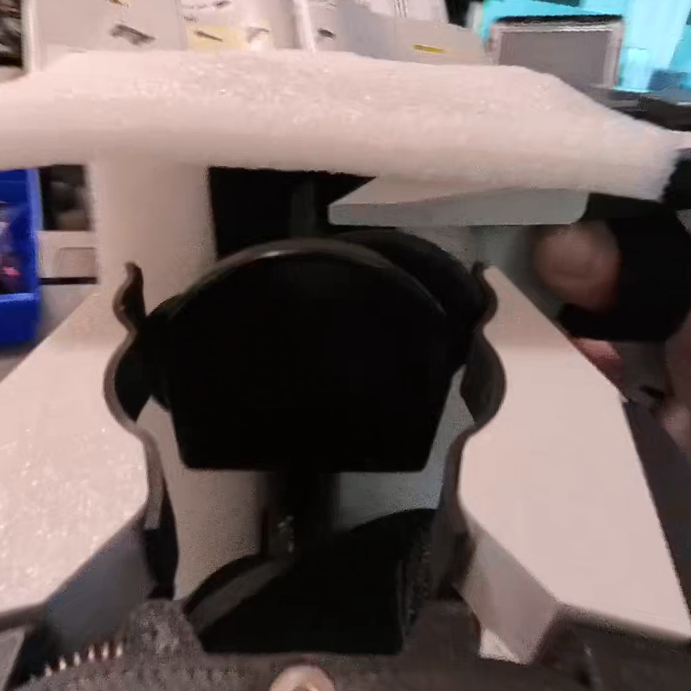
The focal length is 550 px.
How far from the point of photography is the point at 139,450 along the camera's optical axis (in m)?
0.078

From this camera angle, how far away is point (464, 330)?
12.4cm

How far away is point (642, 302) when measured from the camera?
15.4cm

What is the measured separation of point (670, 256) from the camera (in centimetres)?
14.9

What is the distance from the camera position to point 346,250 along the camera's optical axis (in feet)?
0.361

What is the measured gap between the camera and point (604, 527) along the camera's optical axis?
2.85 inches

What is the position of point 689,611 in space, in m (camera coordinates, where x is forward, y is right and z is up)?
(0.064, 0.037, -0.028)

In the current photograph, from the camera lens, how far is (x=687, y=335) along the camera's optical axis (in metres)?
0.167

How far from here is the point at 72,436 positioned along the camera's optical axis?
79 millimetres

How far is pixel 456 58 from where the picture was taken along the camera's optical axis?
65.1 cm
